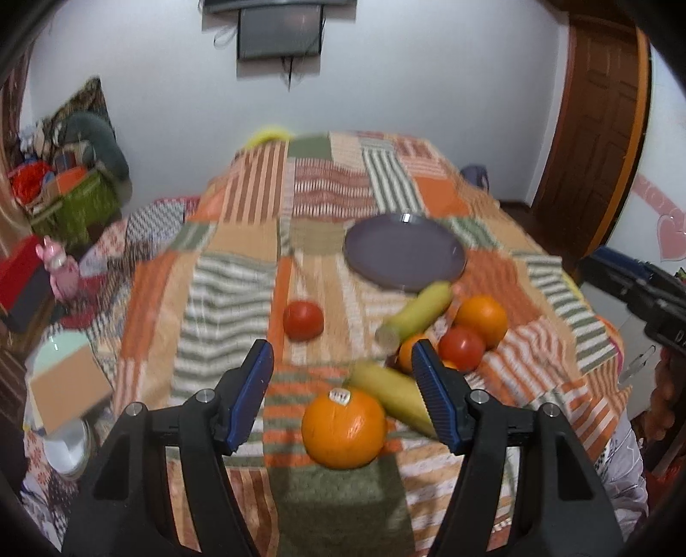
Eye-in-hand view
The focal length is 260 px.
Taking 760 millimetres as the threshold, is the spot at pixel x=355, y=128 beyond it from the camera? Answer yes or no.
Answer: yes
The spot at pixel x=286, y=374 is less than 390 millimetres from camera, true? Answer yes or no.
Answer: yes
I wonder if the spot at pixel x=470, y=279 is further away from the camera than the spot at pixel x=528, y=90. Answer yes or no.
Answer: no
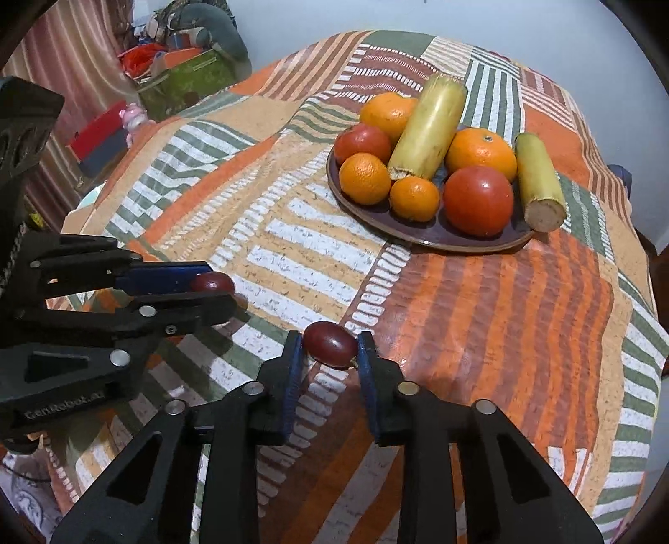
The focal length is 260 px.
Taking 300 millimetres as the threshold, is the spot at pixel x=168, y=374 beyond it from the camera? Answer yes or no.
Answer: no
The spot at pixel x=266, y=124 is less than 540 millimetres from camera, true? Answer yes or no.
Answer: yes
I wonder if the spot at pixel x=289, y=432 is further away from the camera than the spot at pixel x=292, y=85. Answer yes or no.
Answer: no
